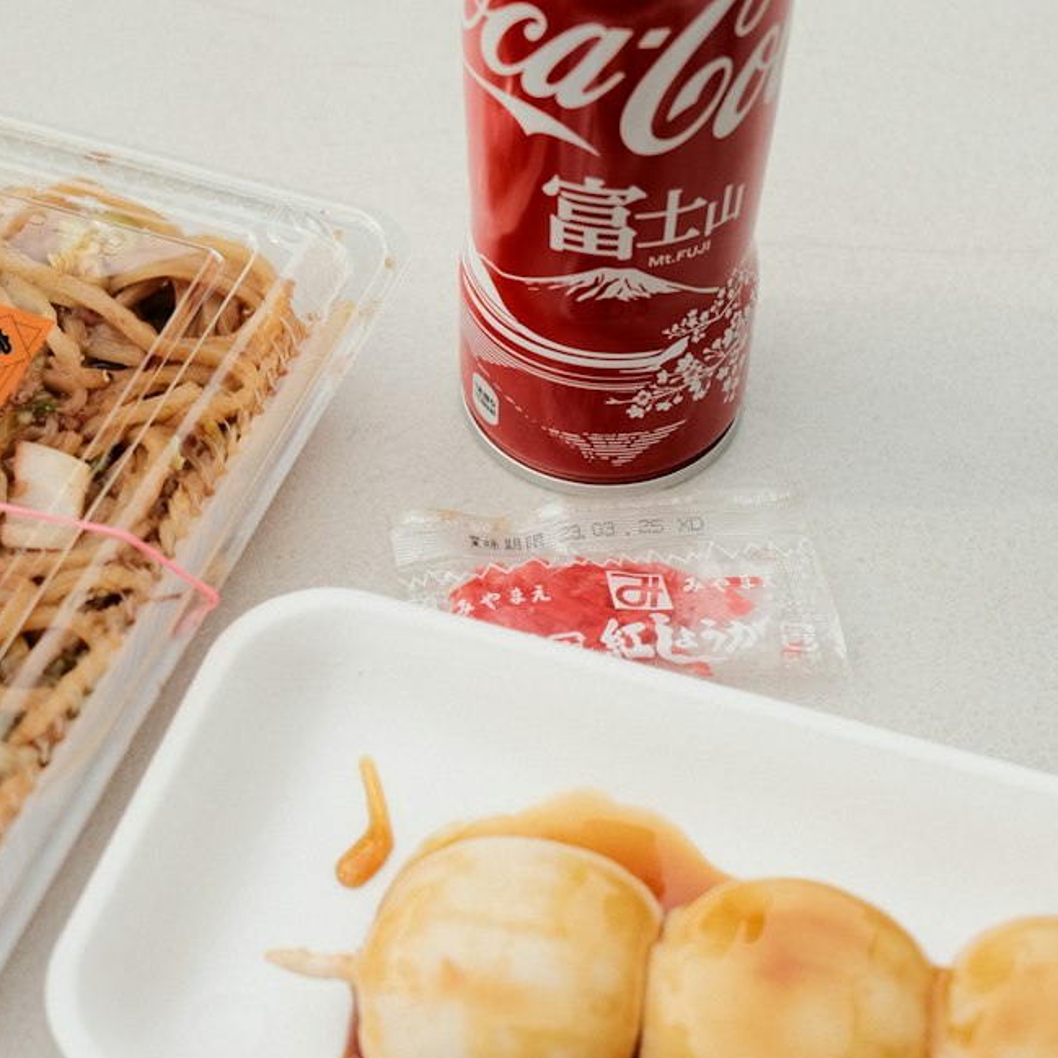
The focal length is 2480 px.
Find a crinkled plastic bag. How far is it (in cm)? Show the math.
Position in the image: (638, 576)
Endpoints: (395, 551), (833, 605)
Apparent span = √((833 - 395)² + (605 - 551)²) = 441 px
Actual span ≈ 8.1 cm
Depth = focal length × actual span / apparent span = 2480 × 8.1 / 441 = 45.6 cm
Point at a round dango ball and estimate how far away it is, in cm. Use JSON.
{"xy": [501, 982], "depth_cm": 37.5}
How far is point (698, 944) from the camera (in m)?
0.38
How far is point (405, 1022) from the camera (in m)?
0.38
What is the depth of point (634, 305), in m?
0.42
